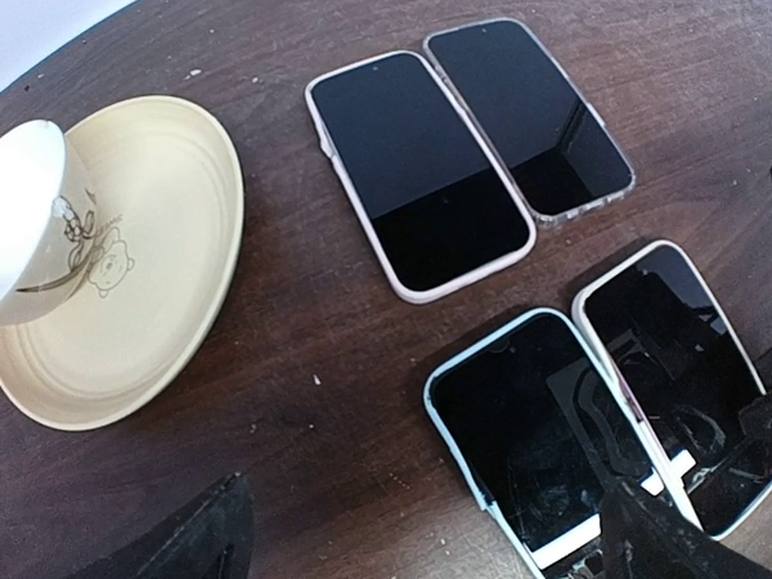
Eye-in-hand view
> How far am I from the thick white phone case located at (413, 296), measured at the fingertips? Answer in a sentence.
The gap between the jaw tips and the thick white phone case located at (413, 296) is about 114 mm.
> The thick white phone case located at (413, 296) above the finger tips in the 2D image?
Yes.
